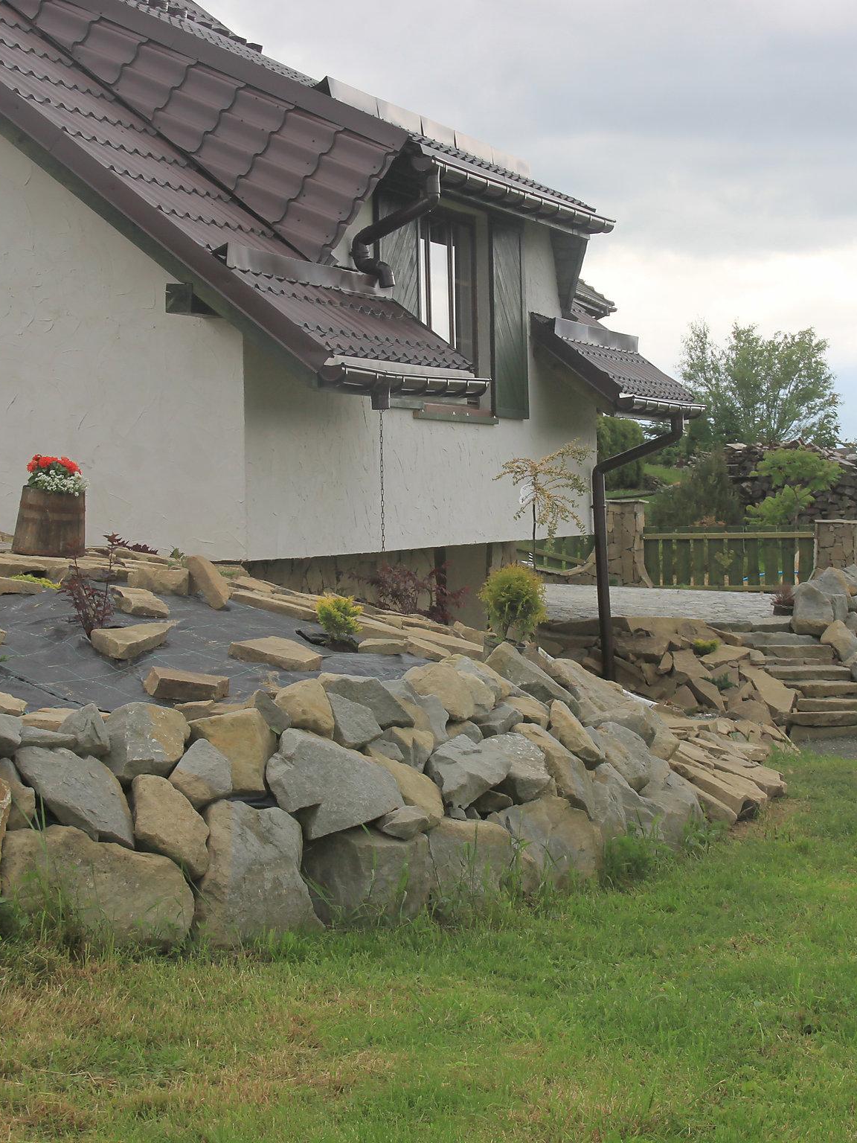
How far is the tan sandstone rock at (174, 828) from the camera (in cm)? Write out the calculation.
Edges: (135, 776), (197, 881)
Real size ~ 44.9 cm
Size in pixels = sqrt((197 - 135)**2 + (881 - 776)**2) = 122 px
Focal length ~ 1310 px
Distance = focal length * real size / size in pixels = 1310 * 44.9 / 122 = 482.1 cm
